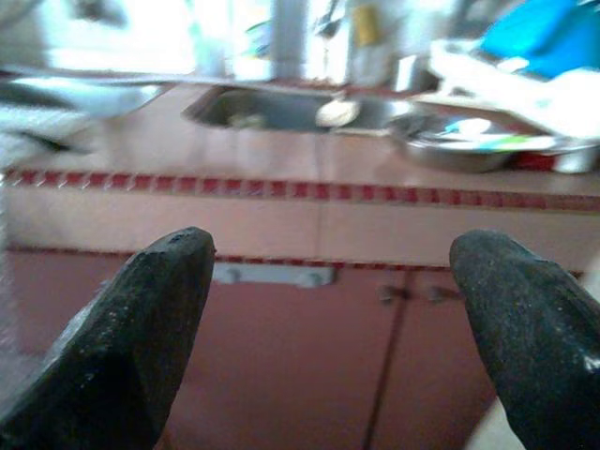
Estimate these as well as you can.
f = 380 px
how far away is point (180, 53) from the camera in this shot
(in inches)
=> 31.4 inches
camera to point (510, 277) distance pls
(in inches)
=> 2.9 inches
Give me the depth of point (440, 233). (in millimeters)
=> 331 millimeters
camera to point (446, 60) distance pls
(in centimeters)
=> 64.3 centimeters
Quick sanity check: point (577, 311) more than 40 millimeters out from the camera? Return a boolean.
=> true
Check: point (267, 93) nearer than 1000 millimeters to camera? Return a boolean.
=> true
